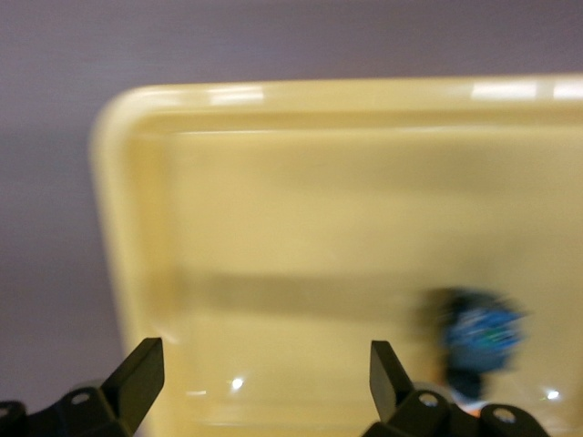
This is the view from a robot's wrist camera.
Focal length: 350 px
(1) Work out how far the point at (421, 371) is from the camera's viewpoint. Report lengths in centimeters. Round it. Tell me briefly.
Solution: The depth of the point at (421, 371) is 24 centimeters.
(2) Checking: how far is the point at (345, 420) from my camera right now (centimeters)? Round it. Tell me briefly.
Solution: The point at (345, 420) is at a depth of 25 centimeters.
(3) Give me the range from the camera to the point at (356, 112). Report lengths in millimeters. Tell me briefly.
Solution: The distance from the camera to the point at (356, 112) is 181 millimeters.
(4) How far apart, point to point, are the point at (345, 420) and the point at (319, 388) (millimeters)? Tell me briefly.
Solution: The 3D distance between the point at (345, 420) and the point at (319, 388) comes to 34 millimeters.
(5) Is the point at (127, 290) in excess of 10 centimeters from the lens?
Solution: Yep
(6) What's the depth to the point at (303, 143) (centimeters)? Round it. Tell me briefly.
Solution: In camera coordinates, the point at (303, 143) has a depth of 20 centimeters.
